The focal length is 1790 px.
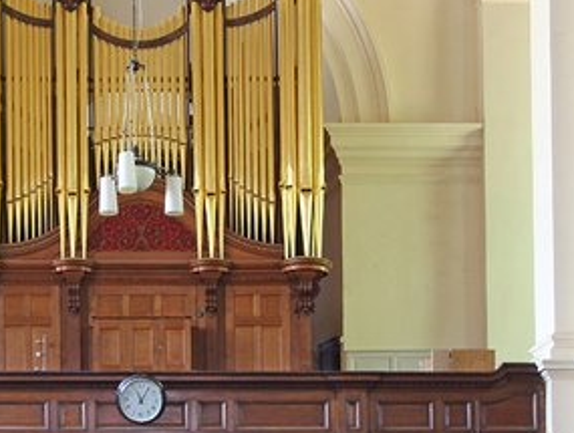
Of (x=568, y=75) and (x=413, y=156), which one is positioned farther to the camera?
(x=413, y=156)

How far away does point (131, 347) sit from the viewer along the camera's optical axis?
713 inches

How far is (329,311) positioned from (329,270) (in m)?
1.24

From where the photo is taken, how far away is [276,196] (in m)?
17.9

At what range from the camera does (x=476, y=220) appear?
19.9 metres

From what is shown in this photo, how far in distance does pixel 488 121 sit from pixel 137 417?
246 inches

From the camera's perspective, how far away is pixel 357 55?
20201 millimetres

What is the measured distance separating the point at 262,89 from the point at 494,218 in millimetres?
3123

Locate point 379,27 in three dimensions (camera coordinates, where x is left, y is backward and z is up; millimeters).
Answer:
(-1026, -20131, 2106)

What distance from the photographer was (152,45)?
18.4 m

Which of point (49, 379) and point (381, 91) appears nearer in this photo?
point (49, 379)

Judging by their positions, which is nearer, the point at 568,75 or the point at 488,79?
the point at 568,75

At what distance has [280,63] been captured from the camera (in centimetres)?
1797

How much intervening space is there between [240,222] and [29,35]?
2865mm

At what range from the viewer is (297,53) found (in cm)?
1800

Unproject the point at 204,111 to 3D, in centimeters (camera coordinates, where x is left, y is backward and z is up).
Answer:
(83, -1797, 105)

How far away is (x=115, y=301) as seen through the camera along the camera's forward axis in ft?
59.5

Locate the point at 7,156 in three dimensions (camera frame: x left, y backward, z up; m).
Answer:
(2.77, -17.64, 0.60)

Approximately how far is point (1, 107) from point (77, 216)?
1.34 meters

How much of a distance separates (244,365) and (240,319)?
47cm

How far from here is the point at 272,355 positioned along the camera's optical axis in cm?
1804
